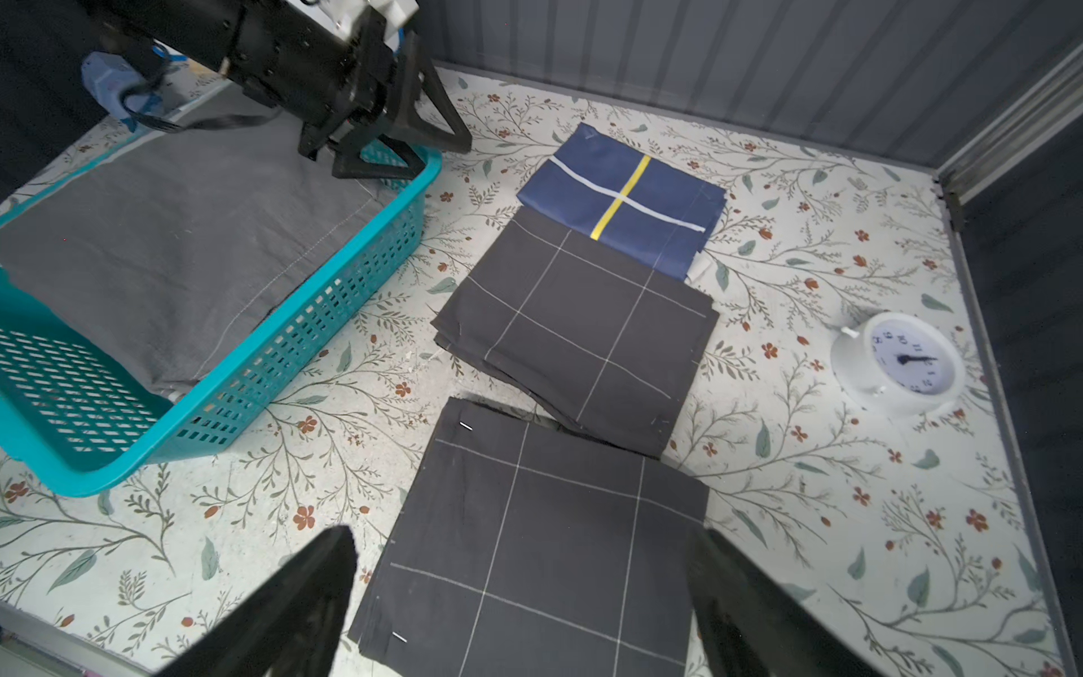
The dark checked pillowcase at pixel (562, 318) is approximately 0.236 meters in width.
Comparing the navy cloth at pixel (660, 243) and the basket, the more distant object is the navy cloth.
